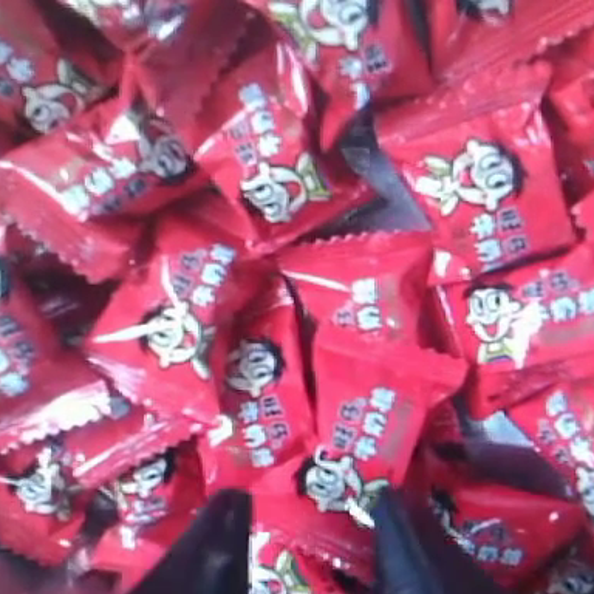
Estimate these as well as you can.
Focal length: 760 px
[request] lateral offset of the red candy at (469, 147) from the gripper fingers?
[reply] About 2.7 centimetres right, I think.
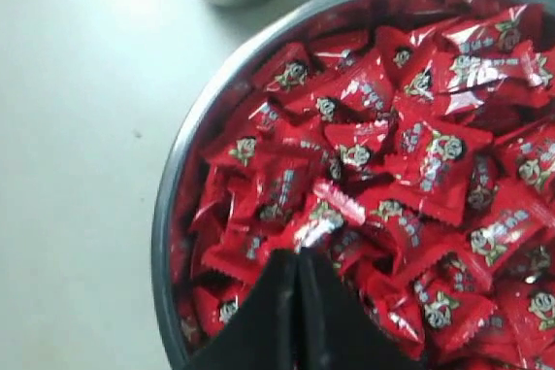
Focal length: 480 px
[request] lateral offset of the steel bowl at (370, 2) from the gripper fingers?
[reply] About 3.4 centimetres right, I think.
